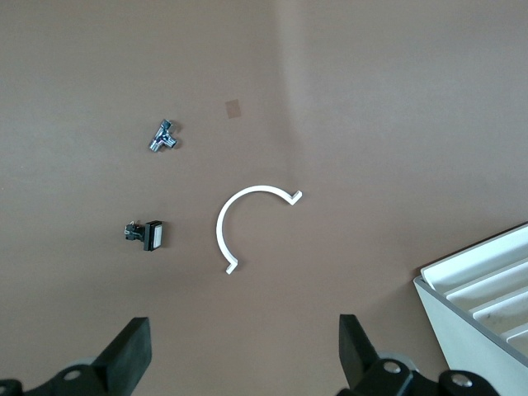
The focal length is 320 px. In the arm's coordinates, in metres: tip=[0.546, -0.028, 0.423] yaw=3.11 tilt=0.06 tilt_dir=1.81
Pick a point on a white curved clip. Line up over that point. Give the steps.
White curved clip: pixel (266, 189)
Where the gripper would land: (257, 202)
Offset right in the picture ≈ 0.017 m
Offset up in the picture ≈ 0.025 m
Picture right, in the arm's axes = (cos(yaw), sin(yaw)) = (cos(3.11), sin(3.11)) = (-1.000, 0.032)
Picture up, in the arm's axes = (-sin(yaw), cos(yaw)) = (-0.032, -1.000)
Move = offset right · picture right + offset up · picture up = 0.017 · (-1.000, 0.032) + 0.025 · (-0.032, -1.000) = (-0.018, -0.024) m
New position = tip + move = (0.546, -0.028) + (-0.018, -0.024) = (0.528, -0.052) m
Distance to move = √((-0.018)² + (-0.024)²) = 0.030 m
Already lined up (within 0.02 m)? 0.030 ≥ 0.02, so no
